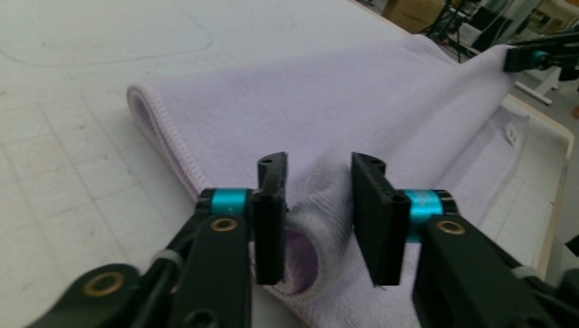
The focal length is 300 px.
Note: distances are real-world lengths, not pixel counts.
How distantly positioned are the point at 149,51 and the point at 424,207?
8.71 inches

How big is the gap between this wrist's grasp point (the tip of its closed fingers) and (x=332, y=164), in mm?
24

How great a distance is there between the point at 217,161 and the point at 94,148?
2.38 inches

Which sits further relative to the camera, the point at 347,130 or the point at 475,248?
the point at 347,130

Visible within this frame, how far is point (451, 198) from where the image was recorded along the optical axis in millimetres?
80

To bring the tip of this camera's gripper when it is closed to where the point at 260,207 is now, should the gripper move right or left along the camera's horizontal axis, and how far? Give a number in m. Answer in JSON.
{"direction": "left", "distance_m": 0.017}

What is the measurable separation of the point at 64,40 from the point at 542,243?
356 mm

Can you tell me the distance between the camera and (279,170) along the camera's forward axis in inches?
3.69

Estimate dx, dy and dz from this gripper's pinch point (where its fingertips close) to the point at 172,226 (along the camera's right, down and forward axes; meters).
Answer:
(-0.062, 0.020, 0.018)

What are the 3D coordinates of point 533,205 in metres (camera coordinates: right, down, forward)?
(0.193, 0.033, 0.233)

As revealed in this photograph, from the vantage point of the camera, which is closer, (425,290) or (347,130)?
(425,290)

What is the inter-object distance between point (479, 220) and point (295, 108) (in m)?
0.15

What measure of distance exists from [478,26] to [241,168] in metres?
3.38

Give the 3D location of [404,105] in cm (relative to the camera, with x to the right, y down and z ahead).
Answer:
(8.6, -4.3, 22.0)

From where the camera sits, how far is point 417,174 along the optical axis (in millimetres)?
182

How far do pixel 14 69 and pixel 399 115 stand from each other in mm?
238

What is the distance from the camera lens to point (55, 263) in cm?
10.8

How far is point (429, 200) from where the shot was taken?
0.08 meters

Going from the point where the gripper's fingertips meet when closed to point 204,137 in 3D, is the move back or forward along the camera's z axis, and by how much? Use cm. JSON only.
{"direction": "forward", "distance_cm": 5.5}

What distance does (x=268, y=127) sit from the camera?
0.639 feet

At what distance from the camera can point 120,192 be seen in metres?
0.14

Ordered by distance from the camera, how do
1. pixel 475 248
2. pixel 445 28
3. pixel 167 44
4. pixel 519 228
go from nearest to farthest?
1. pixel 475 248
2. pixel 519 228
3. pixel 167 44
4. pixel 445 28

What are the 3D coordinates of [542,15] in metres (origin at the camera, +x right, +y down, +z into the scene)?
(2.500, -1.466, 2.914)

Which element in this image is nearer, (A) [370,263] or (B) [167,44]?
(A) [370,263]

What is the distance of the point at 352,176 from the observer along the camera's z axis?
0.389ft

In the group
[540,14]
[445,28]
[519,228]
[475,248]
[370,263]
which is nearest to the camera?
[475,248]

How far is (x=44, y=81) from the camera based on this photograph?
168 millimetres
